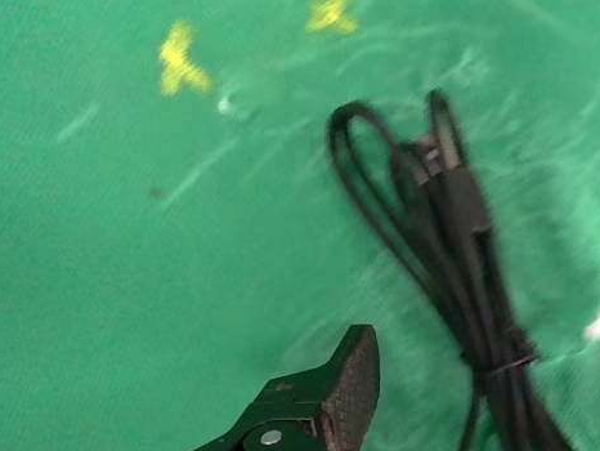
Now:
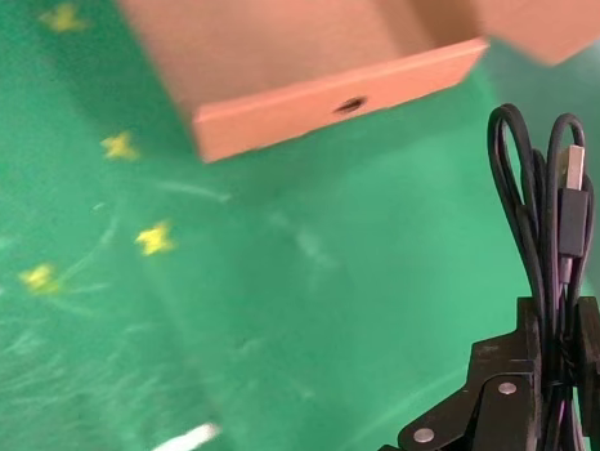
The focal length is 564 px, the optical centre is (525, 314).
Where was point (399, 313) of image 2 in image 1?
out of view
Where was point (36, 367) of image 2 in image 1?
[484, 113]
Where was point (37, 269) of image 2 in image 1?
out of view
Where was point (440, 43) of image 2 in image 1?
out of view
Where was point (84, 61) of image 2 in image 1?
out of view
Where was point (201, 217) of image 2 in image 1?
out of view
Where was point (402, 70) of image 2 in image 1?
out of view
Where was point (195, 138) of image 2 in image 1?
out of view
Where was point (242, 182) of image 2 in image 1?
out of view
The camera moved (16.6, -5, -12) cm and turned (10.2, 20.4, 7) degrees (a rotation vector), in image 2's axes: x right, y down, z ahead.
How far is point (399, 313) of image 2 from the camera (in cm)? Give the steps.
In image 1: out of view, so can't triangulate
Depth by eye ≈ 36.2 cm
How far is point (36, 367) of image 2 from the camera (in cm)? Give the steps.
In image 1: (484, 113)
Lens distortion: too large to triangulate
Depth by eye ≈ 27.2 cm
